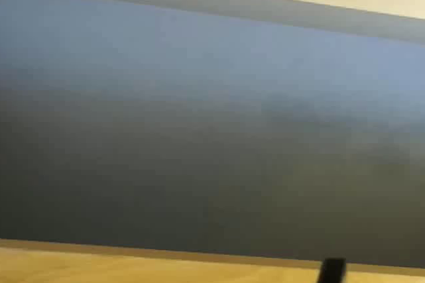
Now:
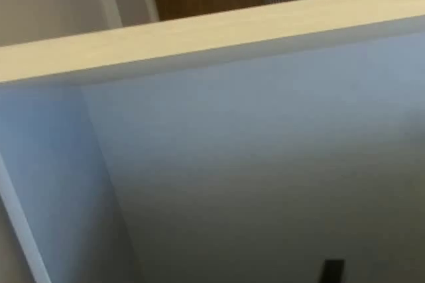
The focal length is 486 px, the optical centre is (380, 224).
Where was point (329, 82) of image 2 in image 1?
[205, 46]
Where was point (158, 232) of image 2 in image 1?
[2, 139]
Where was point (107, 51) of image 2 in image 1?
out of view
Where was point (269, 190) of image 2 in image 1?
[125, 128]
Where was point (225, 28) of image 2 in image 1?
out of view
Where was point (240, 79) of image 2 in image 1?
[120, 17]
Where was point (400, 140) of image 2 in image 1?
[260, 117]
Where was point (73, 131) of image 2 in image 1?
out of view
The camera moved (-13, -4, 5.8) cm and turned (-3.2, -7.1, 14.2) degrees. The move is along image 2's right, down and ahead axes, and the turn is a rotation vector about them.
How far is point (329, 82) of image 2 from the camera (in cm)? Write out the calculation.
Match in image 1: (205, 46)
Lens distortion: small
Without the rotation = (205, 46) rotated by (3.2, 7.1, -14.2) degrees = (227, 63)
Disparity in x = 227 - 329 = -102 px
Pixels from centre = 227 - 380 = -153 px
Depth = (focal length * move right - pixels from centre * move ahead) / disparity = (486 * (-13) - (-153) * 5.8) / (-102) = (-6318 - (-887.4)) / (-102) = -5430.6 / (-102) = 53.2 cm
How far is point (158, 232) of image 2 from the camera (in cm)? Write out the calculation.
Match in image 1: (2, 139)
Lens distortion: small
Without the rotation = (2, 139) rotated by (3.2, 7.1, -14.2) degrees = (77, 201)
Disparity in x = 77 - 158 = -81 px
Pixels from centre = 77 - 380 = -303 px
Depth = (focal length * move right - pixels from centre * move ahead) / disparity = (486 * (-13) - (-303) * 5.8) / (-81) = (-6318 - (-1757.4)) / (-81) = -4560.6 / (-81) = 56.3 cm
